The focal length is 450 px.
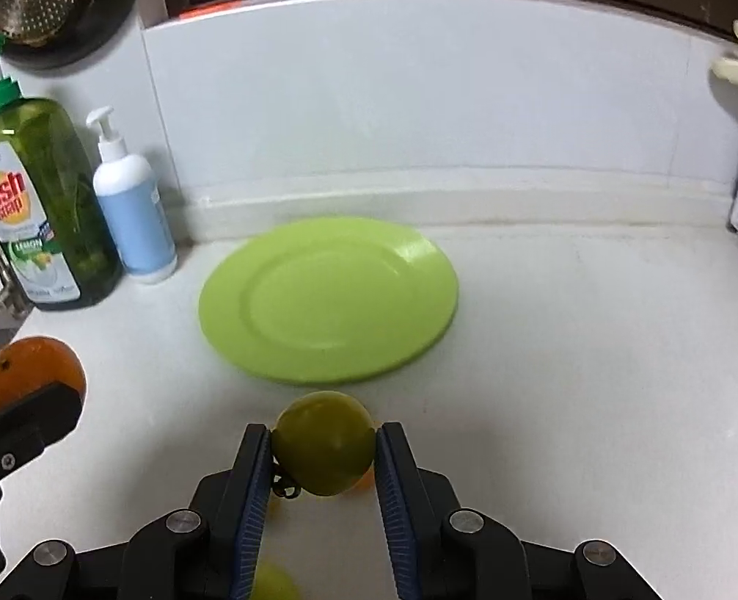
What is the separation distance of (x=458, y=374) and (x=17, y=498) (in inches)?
13.63

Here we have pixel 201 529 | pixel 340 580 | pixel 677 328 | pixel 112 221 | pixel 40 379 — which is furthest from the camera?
pixel 112 221

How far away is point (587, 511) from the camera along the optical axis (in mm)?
232

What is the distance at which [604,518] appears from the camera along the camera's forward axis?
0.745 ft

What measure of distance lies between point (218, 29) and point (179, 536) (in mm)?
433

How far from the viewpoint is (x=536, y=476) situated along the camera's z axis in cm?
25.6

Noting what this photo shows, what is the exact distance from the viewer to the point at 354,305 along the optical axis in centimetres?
38.6

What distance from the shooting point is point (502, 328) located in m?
0.362

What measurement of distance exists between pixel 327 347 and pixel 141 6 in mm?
379

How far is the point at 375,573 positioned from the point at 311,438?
0.154 m

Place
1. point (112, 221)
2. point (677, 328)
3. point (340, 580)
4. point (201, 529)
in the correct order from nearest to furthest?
point (201, 529) → point (340, 580) → point (677, 328) → point (112, 221)

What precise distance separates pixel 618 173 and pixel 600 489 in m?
0.380

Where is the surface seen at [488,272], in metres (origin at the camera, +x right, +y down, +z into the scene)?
(0.114, -0.026, 0.423)

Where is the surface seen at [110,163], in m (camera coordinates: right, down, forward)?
(-0.237, -0.130, 0.358)

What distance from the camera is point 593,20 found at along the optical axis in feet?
1.174

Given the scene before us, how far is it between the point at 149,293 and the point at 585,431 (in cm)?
41.3

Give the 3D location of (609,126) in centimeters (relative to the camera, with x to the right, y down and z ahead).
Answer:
(27.4, -19.4, 43.2)

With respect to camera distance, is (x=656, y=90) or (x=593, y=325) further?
(x=656, y=90)

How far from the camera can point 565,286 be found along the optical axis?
40.4 centimetres

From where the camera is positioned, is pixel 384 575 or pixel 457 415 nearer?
pixel 384 575

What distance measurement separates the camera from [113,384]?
327 mm

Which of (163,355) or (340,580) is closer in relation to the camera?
(340,580)

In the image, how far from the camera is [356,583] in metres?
0.210
